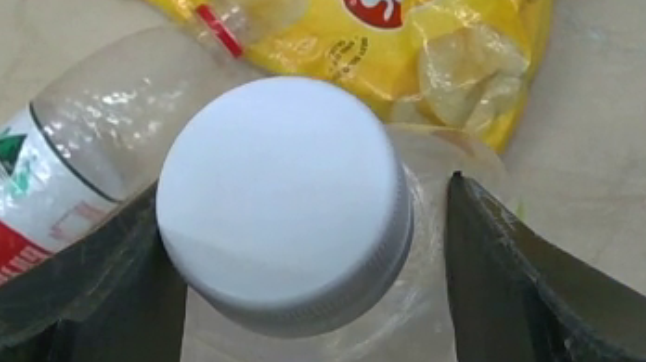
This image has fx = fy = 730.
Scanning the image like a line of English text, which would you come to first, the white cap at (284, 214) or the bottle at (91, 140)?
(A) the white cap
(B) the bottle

B

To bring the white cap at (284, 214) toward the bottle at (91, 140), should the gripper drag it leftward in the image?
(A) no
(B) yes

B

